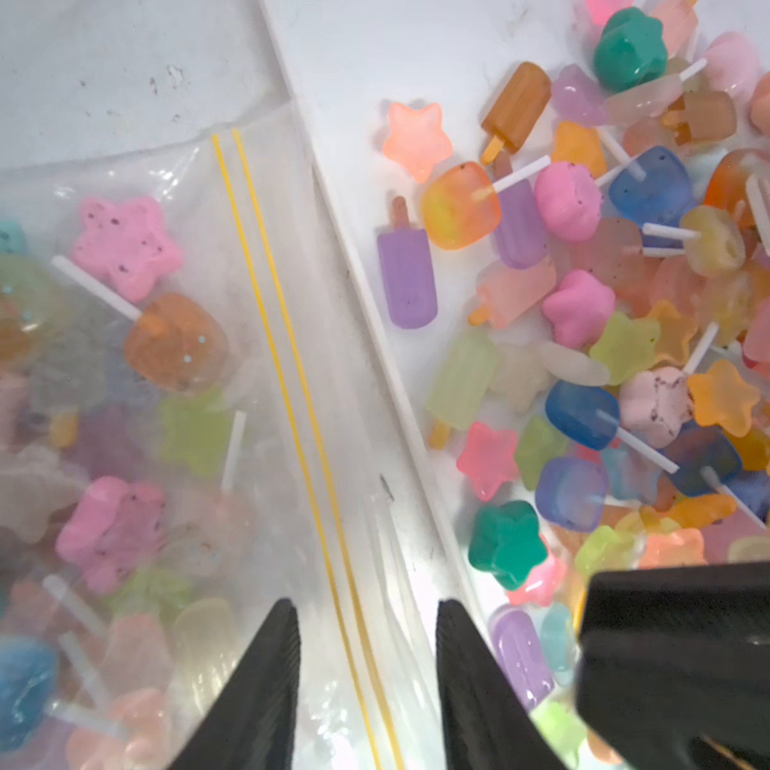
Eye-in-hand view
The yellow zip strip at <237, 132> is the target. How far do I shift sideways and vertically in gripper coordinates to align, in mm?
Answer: Shift 39 mm to the left and 91 mm up.
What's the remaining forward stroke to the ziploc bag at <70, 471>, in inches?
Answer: About 0.7 in, forward only.
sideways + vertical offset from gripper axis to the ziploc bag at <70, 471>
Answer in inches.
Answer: The sideways and vertical offset from the gripper's axis to the ziploc bag at <70, 471> is 2.8 in to the left and 1.0 in up.
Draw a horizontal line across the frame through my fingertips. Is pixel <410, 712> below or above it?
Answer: In the frame, pixel <410, 712> is below the fingertips.
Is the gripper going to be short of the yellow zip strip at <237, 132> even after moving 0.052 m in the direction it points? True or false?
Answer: true
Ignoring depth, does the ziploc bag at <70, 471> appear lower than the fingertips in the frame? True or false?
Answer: False.
